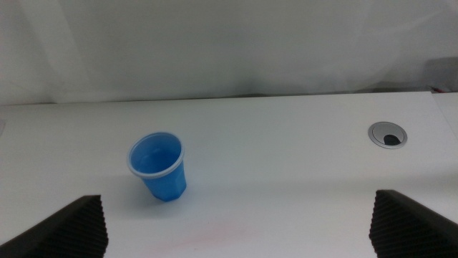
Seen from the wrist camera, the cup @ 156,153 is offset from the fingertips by 10.5 centimeters left.
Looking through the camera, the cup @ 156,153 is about 44.4 centimeters away.
